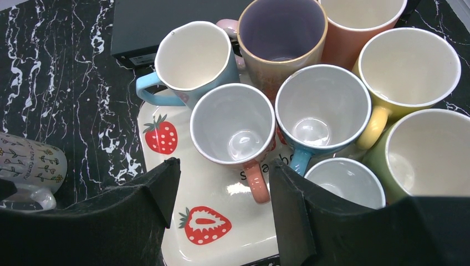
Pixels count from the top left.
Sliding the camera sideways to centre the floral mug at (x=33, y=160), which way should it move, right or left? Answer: left
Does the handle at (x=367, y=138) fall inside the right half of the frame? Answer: yes
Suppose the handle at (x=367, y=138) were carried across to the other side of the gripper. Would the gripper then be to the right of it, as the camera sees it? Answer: yes
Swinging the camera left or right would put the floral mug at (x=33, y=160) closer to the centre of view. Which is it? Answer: left
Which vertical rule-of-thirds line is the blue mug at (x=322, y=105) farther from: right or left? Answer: left
